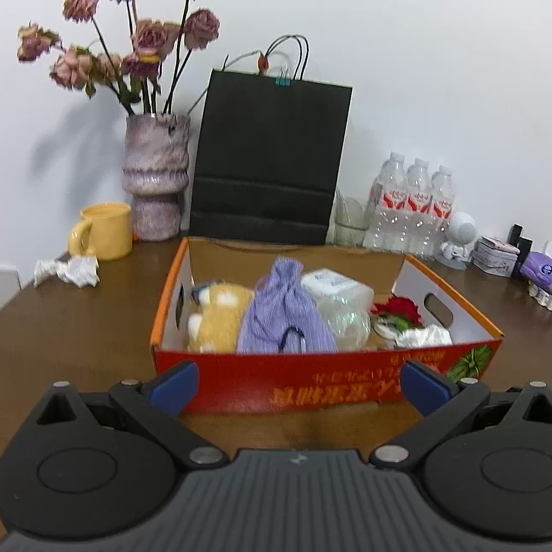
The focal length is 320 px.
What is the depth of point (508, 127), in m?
0.623
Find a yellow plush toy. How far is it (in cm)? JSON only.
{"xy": [220, 314], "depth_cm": 28.0}
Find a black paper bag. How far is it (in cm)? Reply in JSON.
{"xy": [270, 161], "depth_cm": 52.2}
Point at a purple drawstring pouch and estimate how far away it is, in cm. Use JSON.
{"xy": [282, 314], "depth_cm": 29.6}
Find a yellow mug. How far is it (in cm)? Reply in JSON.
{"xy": [104, 231], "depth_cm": 43.7}
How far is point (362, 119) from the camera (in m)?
0.604
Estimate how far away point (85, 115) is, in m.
0.519
